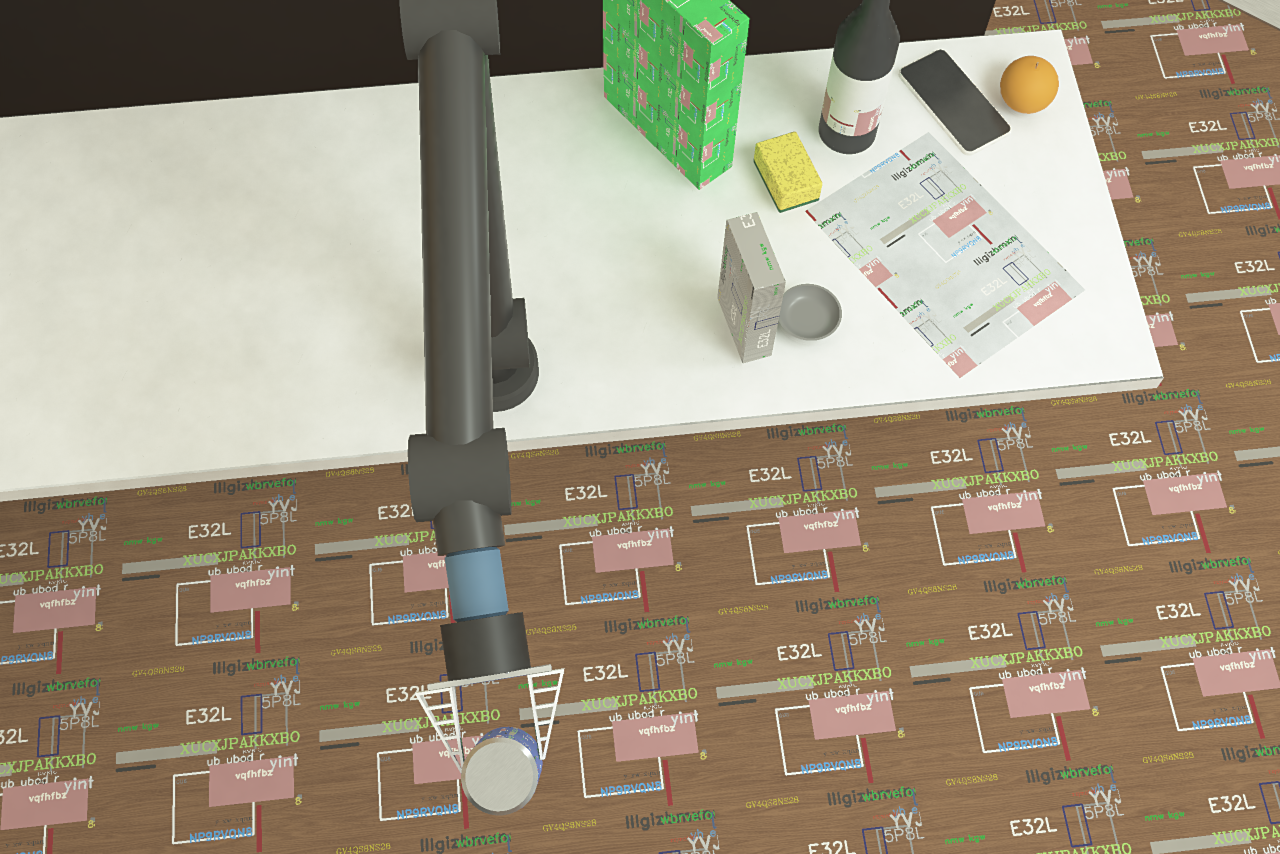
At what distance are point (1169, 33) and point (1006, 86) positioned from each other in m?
1.075

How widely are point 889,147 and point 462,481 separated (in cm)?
89.7

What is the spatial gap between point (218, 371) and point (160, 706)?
70.1 centimetres

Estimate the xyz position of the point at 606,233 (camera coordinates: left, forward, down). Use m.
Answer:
(0.042, 1.927, -0.244)

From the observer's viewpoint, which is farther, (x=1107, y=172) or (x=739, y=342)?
(x=1107, y=172)

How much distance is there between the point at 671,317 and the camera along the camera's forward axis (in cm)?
187.6

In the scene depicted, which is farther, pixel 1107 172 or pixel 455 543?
pixel 1107 172

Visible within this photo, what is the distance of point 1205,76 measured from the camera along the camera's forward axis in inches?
111.33

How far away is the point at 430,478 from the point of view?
1355 mm

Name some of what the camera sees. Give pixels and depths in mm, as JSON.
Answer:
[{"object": "sponge", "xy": [787, 172], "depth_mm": 1923}, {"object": "bowl", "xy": [810, 312], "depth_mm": 1877}]

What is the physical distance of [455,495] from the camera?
1.360 m

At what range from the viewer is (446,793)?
7.356ft

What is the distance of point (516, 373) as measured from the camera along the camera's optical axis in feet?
5.906

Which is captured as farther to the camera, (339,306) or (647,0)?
(339,306)

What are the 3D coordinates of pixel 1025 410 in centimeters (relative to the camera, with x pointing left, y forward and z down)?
(-63.8, 252.5, -2.7)

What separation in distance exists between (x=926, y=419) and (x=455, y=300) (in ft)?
4.295

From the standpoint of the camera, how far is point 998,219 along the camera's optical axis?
194.3cm

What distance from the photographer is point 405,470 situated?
8.083ft
